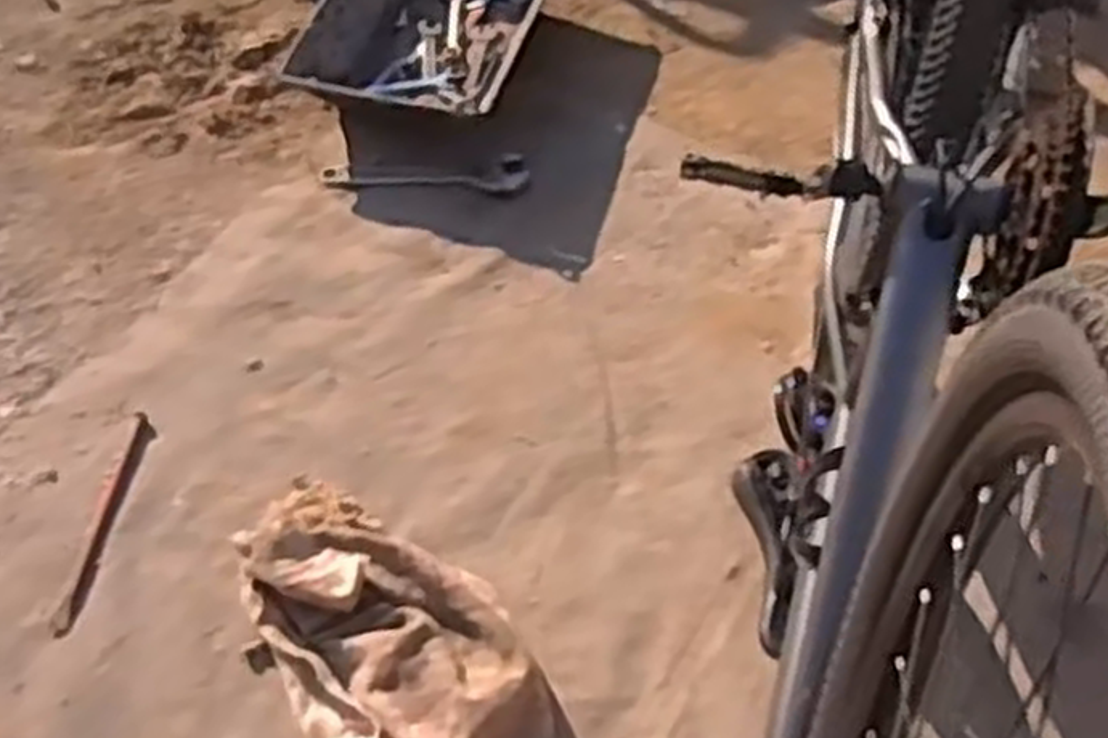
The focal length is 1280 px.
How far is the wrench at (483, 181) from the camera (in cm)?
181.6
